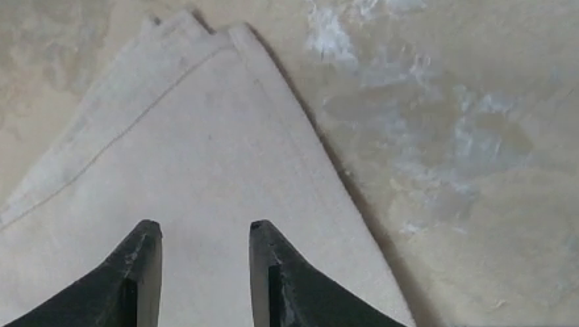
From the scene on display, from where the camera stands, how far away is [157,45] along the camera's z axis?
297mm

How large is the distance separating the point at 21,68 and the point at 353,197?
0.239 meters

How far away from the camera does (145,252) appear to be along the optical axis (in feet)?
0.373

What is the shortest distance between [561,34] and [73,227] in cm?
26.9

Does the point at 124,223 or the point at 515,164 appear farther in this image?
the point at 124,223

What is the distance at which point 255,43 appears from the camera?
268mm

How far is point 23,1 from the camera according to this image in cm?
35.1

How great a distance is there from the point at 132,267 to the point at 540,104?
168mm

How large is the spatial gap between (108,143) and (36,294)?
0.395ft

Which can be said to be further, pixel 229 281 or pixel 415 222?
pixel 229 281

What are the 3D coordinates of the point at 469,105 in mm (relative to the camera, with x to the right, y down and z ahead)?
(67, -22, 227)

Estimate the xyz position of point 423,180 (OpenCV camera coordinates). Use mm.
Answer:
(52, 7, 236)

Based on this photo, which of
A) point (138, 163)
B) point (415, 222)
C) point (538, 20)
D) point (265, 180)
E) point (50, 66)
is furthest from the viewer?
point (50, 66)

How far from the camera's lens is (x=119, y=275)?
9.9 cm

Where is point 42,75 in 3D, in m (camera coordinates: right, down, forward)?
(-0.156, -0.056, 0.345)

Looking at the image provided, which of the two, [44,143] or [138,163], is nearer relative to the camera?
[138,163]

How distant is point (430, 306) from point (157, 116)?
0.533 feet

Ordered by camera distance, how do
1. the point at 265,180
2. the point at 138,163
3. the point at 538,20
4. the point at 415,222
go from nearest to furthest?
the point at 538,20 → the point at 415,222 → the point at 265,180 → the point at 138,163

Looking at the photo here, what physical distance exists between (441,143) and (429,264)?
0.158 feet

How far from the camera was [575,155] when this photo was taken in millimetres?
211

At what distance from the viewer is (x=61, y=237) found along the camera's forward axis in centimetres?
33.8

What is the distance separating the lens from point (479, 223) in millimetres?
226

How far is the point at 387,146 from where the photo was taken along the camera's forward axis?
0.795 ft
